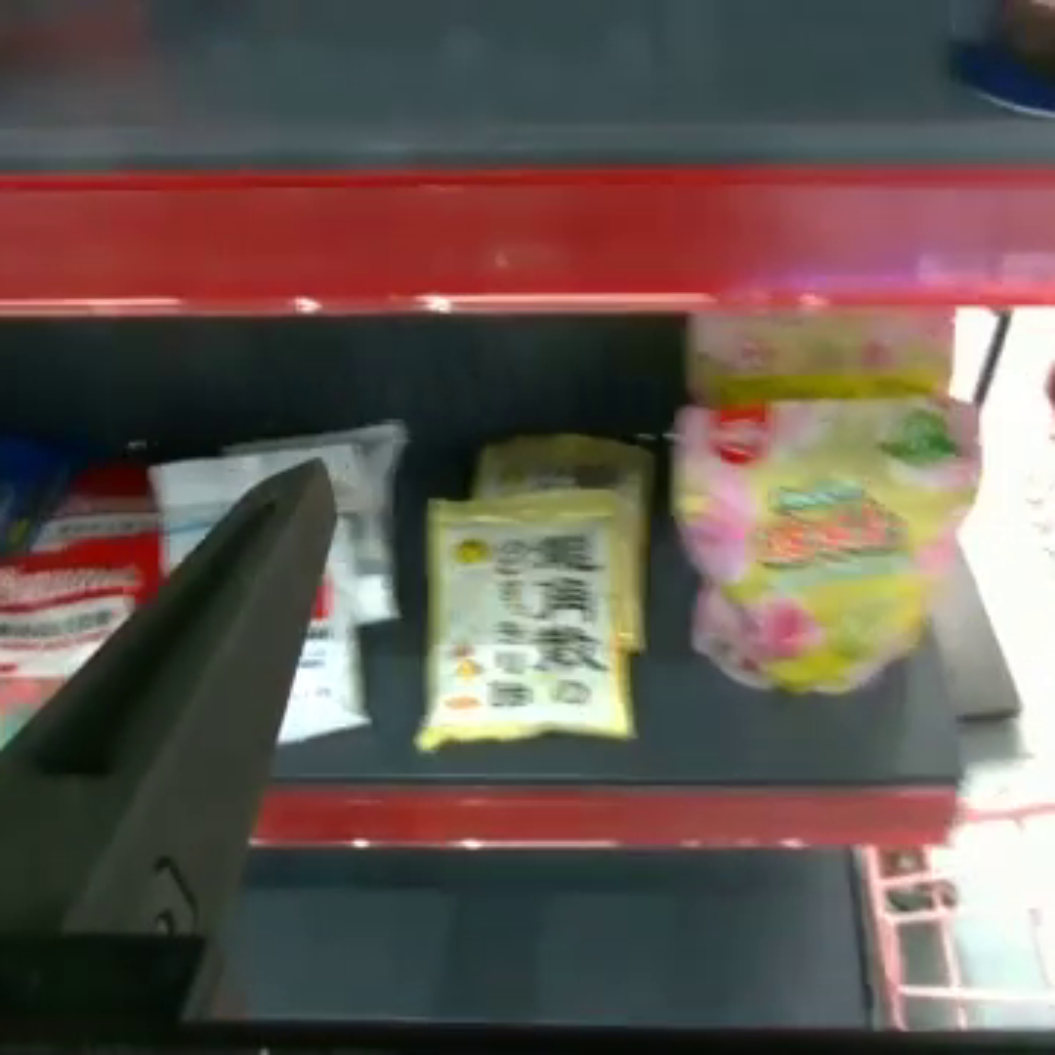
[request] Does the width of the yellow bag seen at <534, 622> exceed 4 in? Answer yes or no.
[reply] yes
[request] in the frame, does the yellow bag seen at <534, 622> sit left or right of the pale green bag seen at <819, 543>?
[reply] left
